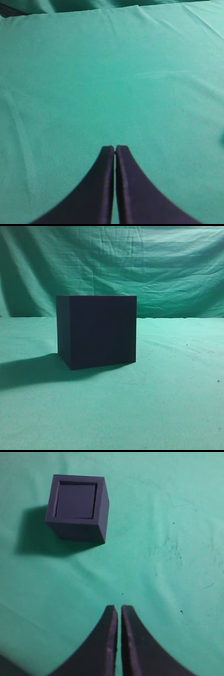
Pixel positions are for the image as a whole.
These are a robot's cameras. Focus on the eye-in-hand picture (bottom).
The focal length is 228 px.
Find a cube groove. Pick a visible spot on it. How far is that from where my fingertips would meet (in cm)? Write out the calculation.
Where the fingertips would meet: at (116, 603), depth ≈ 12.1 cm
Cube groove: at (100, 517), depth ≈ 34.9 cm
Forward = object depth − fingertip depth = 34.9 − 12.1 = 22.8 cm
Right of the fingertips ≈ -2.7 cm
Down from the fingertips ≈ -8.3 cm
Distance = √(forward² + right² + down²) = √(22.8² + (-2.7)² + (-8.3)²) = 24.4 cm
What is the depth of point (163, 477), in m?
0.443
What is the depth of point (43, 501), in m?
0.443
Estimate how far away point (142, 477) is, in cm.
44.5
